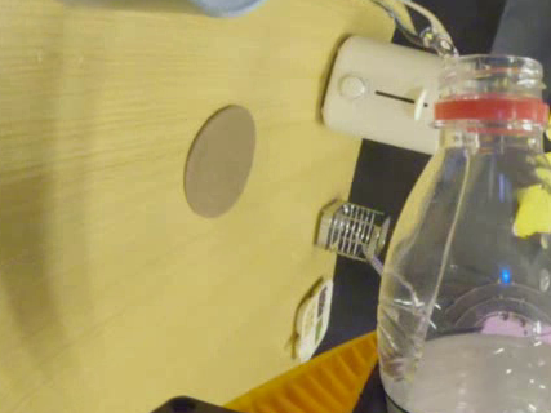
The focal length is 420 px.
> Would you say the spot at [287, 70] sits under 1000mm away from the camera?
yes
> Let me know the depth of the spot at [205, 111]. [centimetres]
I'd estimate 32.5cm.
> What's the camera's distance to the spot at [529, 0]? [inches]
I'd say 23.6in.
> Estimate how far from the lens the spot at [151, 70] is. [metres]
0.252m or so.
